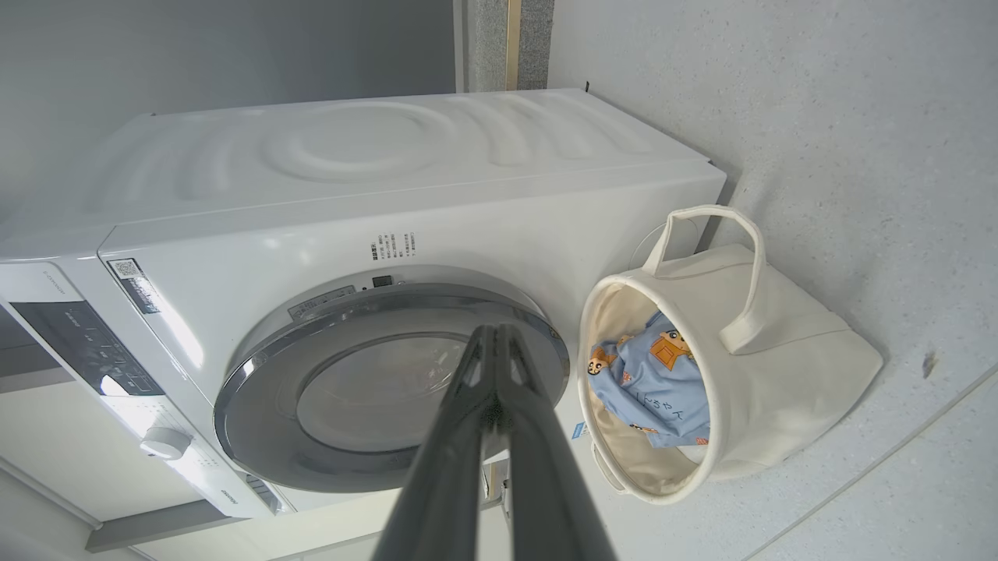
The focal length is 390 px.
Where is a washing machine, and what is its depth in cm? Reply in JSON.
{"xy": [261, 263], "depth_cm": 41.1}
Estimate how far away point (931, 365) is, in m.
0.360
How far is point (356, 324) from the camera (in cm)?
44.0
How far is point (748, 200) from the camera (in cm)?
53.3
